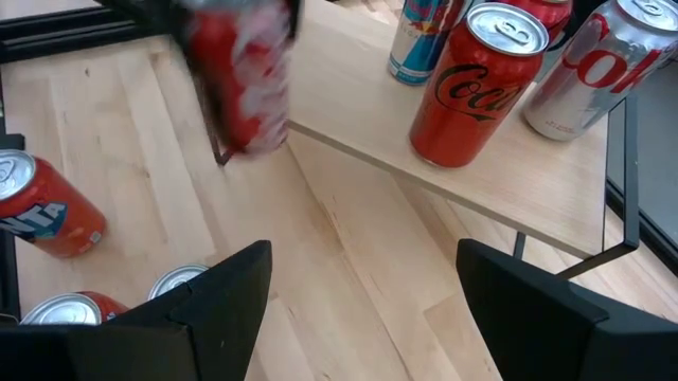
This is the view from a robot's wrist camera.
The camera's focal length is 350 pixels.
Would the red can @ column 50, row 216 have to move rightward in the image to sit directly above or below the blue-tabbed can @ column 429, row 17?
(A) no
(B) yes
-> B
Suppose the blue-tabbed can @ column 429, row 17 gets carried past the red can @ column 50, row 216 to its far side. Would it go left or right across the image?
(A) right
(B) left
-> B
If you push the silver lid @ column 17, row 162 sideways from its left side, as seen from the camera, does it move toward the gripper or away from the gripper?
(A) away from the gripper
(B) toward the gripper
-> B
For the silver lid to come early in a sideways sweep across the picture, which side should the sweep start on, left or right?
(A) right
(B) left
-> B
